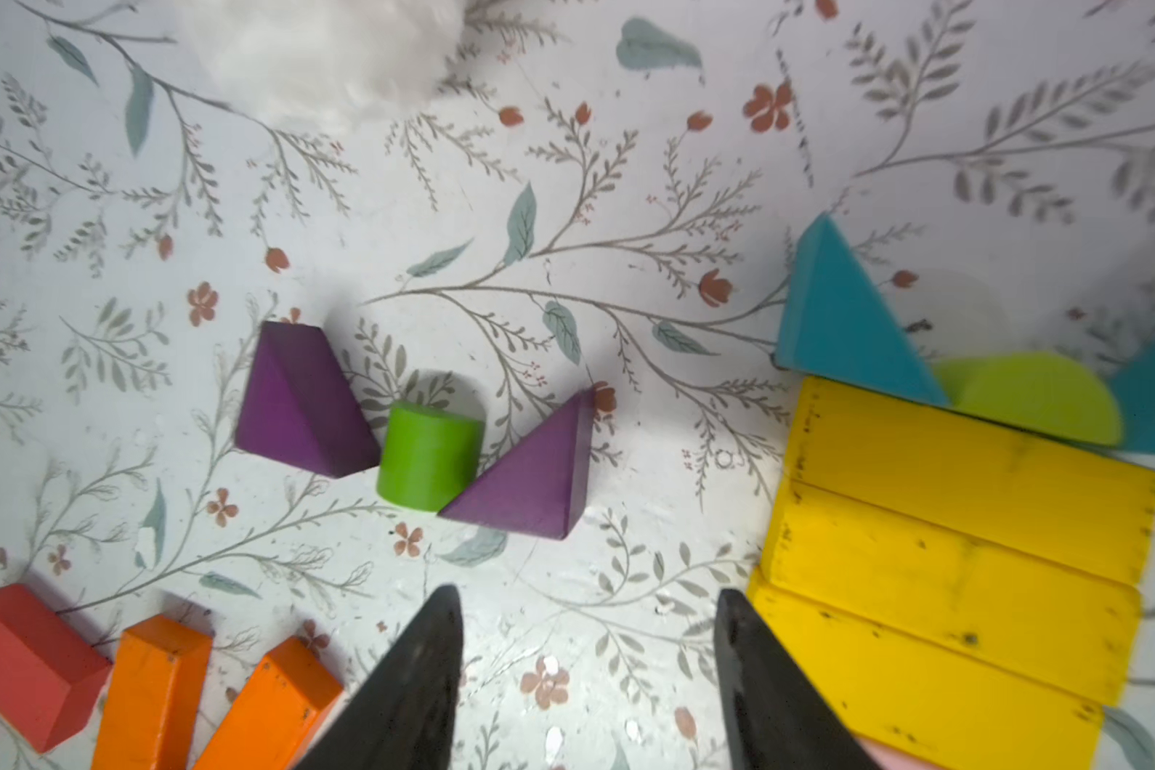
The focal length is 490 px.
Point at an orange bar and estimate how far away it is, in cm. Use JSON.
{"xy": [160, 663], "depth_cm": 18.4}
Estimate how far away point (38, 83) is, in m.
0.234
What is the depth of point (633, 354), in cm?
17.1
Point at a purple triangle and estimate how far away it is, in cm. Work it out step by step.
Pixel: (528, 493)
Endpoints: (512, 448), (576, 521)
Apparent span = √((576 − 512)² + (521 − 448)²) = 97 px
Physical span ≈ 2.8 cm
Depth = focal length × physical span ÷ apparent span = 490 × 2.8 ÷ 97 = 14.1 cm
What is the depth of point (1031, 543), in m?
0.133
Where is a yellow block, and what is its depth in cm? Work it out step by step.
Pixel: (964, 715)
Endpoints: (893, 746), (933, 644)
Apparent span = √((933 − 893)² + (746 − 644)²) = 110 px
Physical span ≈ 2.9 cm
Depth = focal length × physical span ÷ apparent span = 490 × 2.9 ÷ 110 = 12.9 cm
